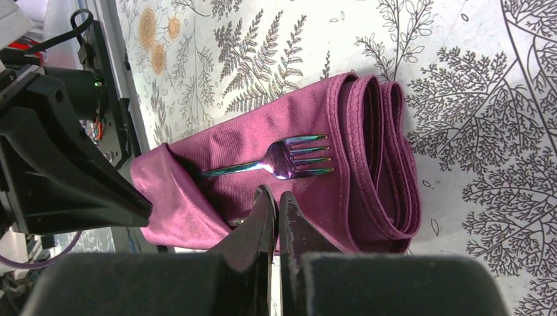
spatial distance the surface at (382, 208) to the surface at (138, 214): 18.6 centimetres
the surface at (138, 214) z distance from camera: 23.8 centimetres
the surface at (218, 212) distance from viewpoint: 23.1 centimetres
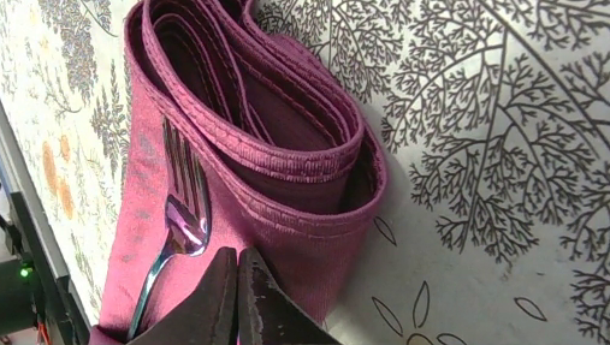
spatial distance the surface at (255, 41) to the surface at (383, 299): 6.8 centimetres
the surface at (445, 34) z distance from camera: 9.7 centimetres
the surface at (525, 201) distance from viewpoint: 9.1 centimetres
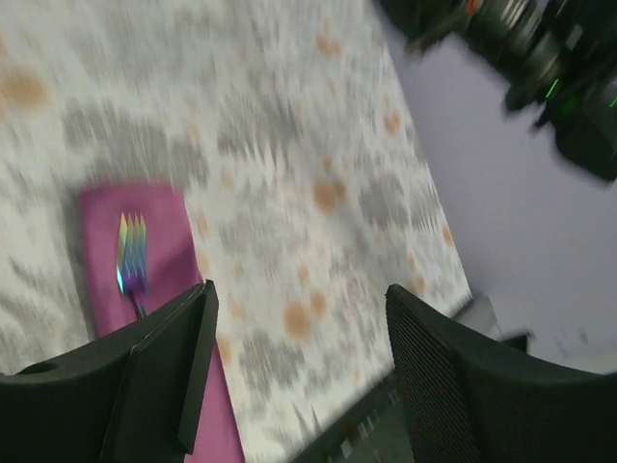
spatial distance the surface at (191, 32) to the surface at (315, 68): 21.8 centimetres
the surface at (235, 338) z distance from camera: 37.1 centimetres
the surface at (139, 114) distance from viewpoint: 36.0 centimetres
